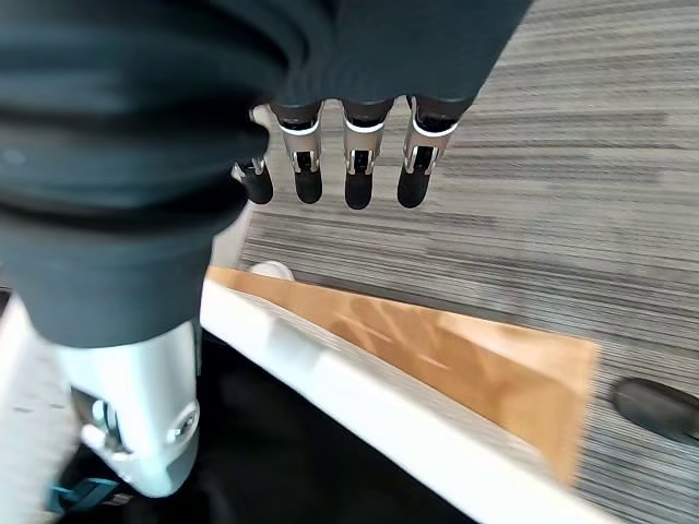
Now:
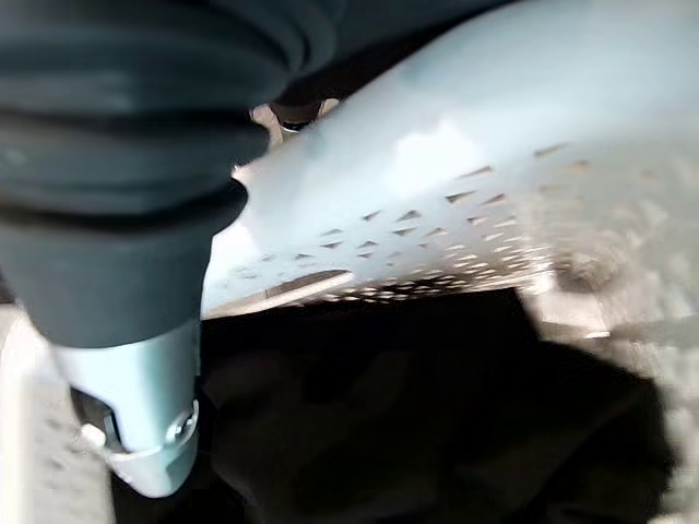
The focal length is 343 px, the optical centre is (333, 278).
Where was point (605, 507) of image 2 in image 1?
out of view
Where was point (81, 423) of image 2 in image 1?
on the gripper
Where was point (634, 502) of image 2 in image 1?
out of view
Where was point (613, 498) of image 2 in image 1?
out of view
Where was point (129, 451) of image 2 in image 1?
on the gripper
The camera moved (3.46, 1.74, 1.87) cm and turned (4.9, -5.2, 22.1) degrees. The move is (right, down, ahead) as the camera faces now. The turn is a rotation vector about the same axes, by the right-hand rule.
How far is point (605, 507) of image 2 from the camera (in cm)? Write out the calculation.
Match in image 1: out of view, so can't triangulate
Estimated depth ≈ 13.5 cm
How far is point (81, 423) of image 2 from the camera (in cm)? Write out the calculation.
Match in image 1: it moves with the camera, so can't triangulate
Estimated depth ≈ 6.9 cm
